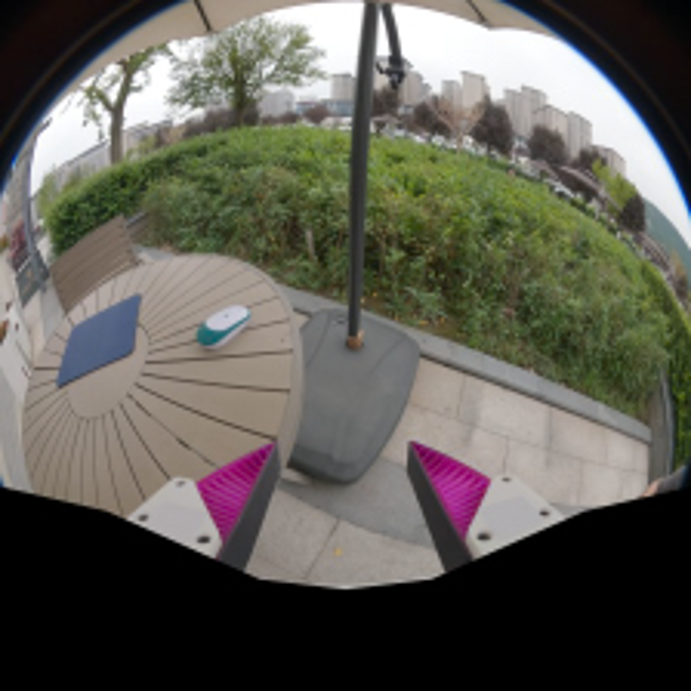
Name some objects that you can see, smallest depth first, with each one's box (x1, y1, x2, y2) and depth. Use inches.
1. teal and white mouse: [197, 305, 250, 349], 15.9 in
2. black umbrella pole: [346, 3, 379, 349], 27.8 in
3. gray umbrella base: [287, 308, 420, 484], 43.2 in

